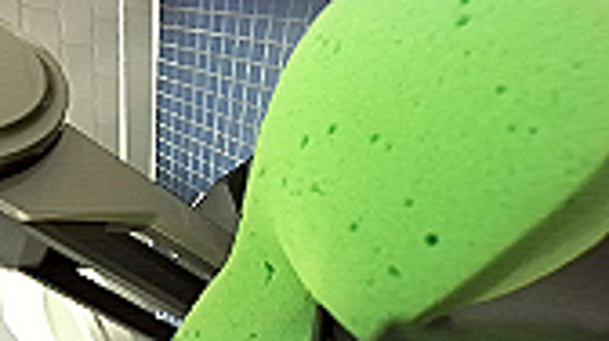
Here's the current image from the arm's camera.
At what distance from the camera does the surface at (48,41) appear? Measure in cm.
Depth: 81.7 cm.
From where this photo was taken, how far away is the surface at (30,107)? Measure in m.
Roughly 0.195 m from the viewpoint.
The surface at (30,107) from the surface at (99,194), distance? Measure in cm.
~7.0 cm
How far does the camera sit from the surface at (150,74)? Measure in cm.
I'd estimate 103.0 cm.
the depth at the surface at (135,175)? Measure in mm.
About 251 mm.
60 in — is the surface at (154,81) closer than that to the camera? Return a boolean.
true
